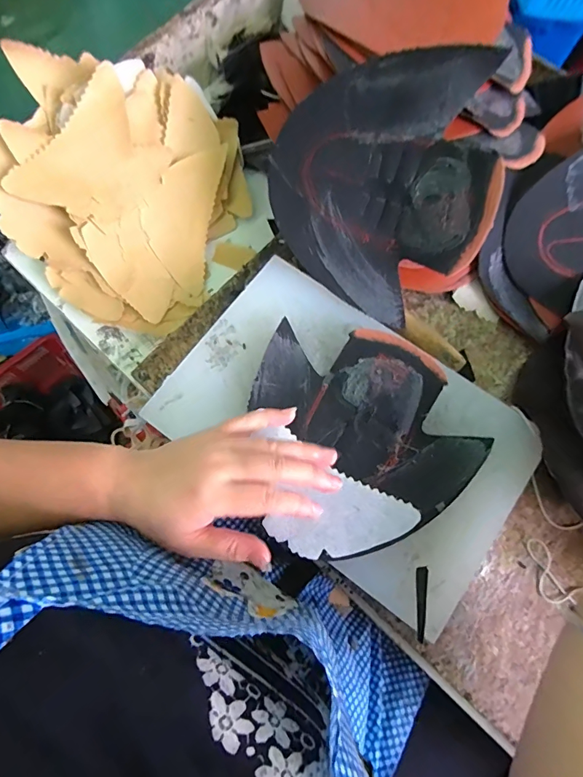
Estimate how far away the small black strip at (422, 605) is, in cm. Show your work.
Opposite edges: (422, 567), (421, 644)
Real span ~ 5.9 cm
Span in the image = sqrt((422 - 421)**2 + (644 - 567)**2) = 77 px
Focal length ~ 430 px
Depth = focal length * real span / span in the image = 430 * 5.9 / 77 = 32.9 cm
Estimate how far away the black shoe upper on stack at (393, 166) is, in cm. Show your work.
Opposite edges: (396, 52), (395, 331)
Real span ~ 22.7 cm
Span in the image = sqrt((396 - 395)**2 + (331 - 52)**2) = 279 px
Depth = focal length * real span / span in the image = 430 * 22.7 / 279 = 35.0 cm
